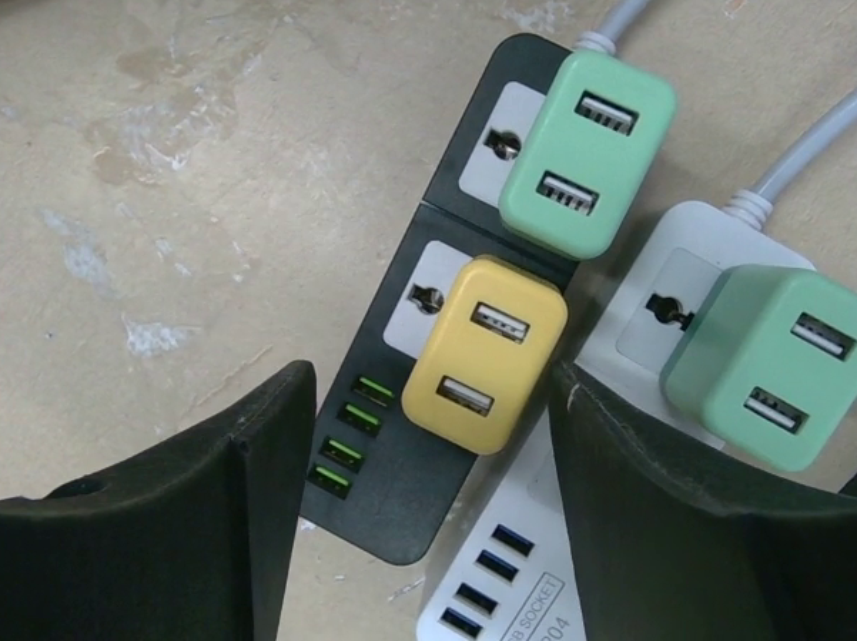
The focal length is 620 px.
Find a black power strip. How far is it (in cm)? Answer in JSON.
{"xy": [387, 476], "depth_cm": 18.6}
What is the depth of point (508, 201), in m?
0.13
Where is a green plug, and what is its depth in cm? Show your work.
Position in the image: (784, 342)
Edge pixels: (725, 439), (825, 277)
Span in the image = sqrt((825 - 725)^2 + (439 - 277)^2) = 190 px
True span ≈ 3.9 cm
Depth = focal length * true span / span in the image = 620 * 3.9 / 190 = 12.7 cm
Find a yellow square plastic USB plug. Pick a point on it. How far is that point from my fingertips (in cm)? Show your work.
Where the fingertips would meet: at (431, 372), depth ≈ 15.0 cm
Yellow square plastic USB plug: at (504, 314), depth ≈ 13.6 cm
Ahead = object depth - fingertip depth = 13.6 - 15.0 = -1.4 cm
Right of the fingertips ≈ 1.6 cm
Down from the fingertips ≈ -1.4 cm
Straight-line distance = sqrt(ahead^2 + right^2 + down^2) = sqrt((-1.4)^2 + 1.6^2 + (-1.4)^2) = 2.5 cm
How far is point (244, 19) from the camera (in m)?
0.21
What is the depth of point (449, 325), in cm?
13.6
